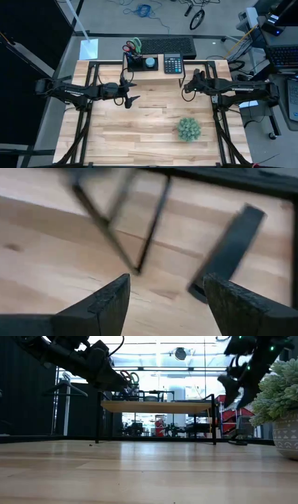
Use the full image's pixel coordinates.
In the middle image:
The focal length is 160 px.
The point at <288, 255> sits 23.2 centimetres from the camera.
The actual distance between the point at <154, 200> and the dark stapler at <229, 250> is close to 16.0 centimetres.
The distance between the lens and the dark stapler at <229, 250> is 19.2 centimetres.
Along the camera's viewing axis, the point at <281, 195> is 26.7 centimetres out.
The nearer to the camera, of the point at <88, 253> and the point at <251, 281>, is the point at <251, 281>.
